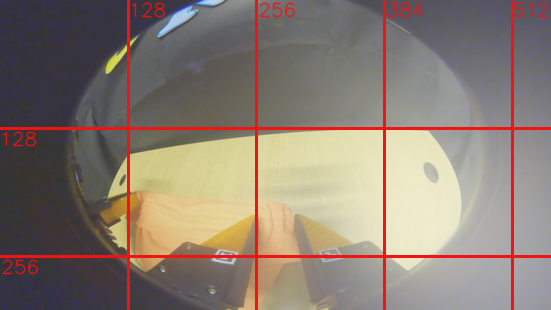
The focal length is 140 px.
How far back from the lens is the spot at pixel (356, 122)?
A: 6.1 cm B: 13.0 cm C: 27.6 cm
C
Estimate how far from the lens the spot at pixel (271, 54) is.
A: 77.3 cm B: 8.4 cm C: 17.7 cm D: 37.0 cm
C
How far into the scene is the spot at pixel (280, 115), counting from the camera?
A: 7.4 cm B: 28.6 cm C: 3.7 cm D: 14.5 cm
B
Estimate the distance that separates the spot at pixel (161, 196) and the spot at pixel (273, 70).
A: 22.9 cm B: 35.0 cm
B
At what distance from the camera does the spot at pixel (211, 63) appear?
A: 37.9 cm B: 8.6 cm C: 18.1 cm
C
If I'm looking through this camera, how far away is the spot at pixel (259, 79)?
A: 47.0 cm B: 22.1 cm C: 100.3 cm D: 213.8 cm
B
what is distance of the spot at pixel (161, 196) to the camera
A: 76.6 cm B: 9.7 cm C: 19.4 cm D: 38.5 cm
C
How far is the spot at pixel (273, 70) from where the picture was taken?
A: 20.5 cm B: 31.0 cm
A
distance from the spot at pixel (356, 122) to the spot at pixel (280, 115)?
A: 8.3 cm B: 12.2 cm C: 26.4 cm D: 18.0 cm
D
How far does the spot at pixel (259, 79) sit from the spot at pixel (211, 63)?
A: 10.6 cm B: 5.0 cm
A
